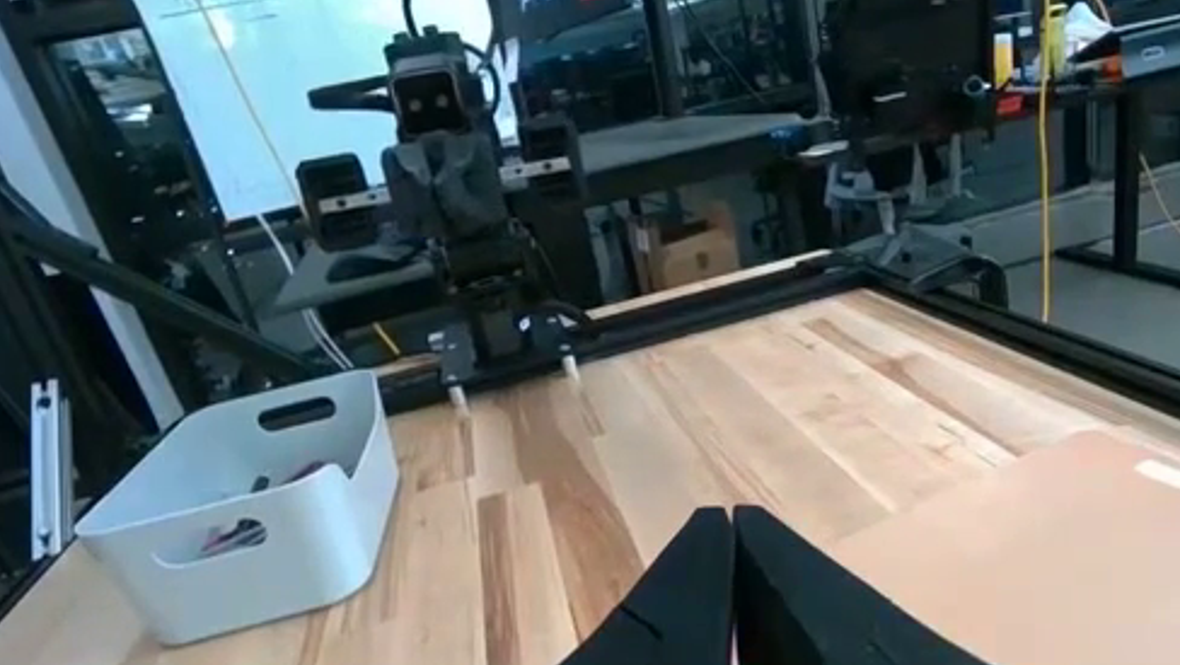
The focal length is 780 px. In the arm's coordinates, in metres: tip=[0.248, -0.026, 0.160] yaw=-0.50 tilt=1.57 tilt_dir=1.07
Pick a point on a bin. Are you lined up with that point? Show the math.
Bin: pixel (334, 489)
Going straight down, the gripper lands: below the picture
Offset right in the picture ≈ -0.221 m
Offset up in the picture ≈ 0.296 m
Picture right, in the arm's axes = (cos(yaw), sin(yaw)) = (cos(-0.50), sin(-0.50)) = (0.878, -0.479)
Picture up, in the arm's axes = (-sin(yaw), cos(yaw)) = (0.479, 0.878)
Move = offset right · picture right + offset up · picture up = -0.221 · (0.878, -0.479) + 0.296 · (0.479, 0.878) = (-0.052, 0.366) m
Goal = tip + move = (0.248, -0.026) + (-0.052, 0.366) = (0.196, 0.340) m
Length of the move = √((-0.052)² + 0.366²) = 0.370 m
Lined up (within 0.02 m)? 0.370 ≥ 0.02, so no
